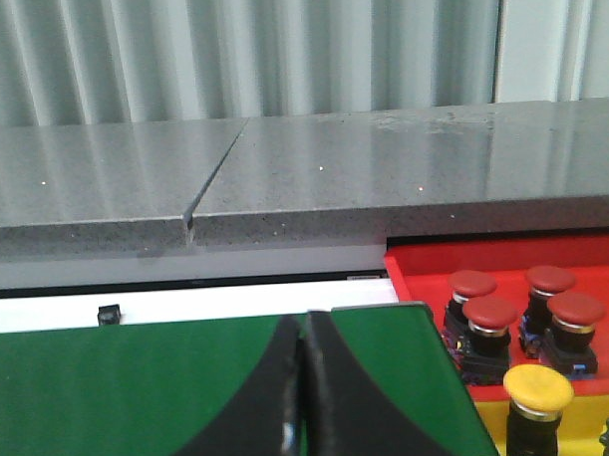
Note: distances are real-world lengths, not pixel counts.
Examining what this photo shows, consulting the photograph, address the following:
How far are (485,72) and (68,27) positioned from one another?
0.916 metres

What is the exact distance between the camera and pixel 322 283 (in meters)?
0.572

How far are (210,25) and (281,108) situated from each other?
237 mm

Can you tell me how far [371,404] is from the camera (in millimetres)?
77

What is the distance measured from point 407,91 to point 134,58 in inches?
24.33

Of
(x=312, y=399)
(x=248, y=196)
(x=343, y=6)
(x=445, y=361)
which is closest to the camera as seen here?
(x=312, y=399)

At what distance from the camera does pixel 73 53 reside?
107.3 centimetres

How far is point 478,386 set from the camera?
0.366 m

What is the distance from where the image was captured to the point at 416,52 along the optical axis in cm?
109.1

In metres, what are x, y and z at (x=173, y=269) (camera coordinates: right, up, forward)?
(-0.153, -0.048, 0.575)

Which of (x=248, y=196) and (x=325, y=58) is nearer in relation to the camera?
(x=248, y=196)

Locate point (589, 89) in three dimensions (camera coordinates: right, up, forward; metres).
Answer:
(0.634, 0.310, 1.100)

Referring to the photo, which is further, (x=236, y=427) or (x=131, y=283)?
(x=131, y=283)

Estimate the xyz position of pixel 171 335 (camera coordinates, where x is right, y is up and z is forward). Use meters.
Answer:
(-0.100, -0.081, 0.374)

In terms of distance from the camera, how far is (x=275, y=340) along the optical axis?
100 millimetres

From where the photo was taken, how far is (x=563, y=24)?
104.0cm

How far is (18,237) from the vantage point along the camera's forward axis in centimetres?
54.0

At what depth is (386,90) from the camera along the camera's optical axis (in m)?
1.138

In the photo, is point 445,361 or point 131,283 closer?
point 445,361

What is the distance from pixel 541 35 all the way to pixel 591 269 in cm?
70.1

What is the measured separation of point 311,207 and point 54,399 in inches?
12.02

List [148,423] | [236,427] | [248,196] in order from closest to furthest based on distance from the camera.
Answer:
[236,427] < [148,423] < [248,196]

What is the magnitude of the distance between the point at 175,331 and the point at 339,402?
0.322m
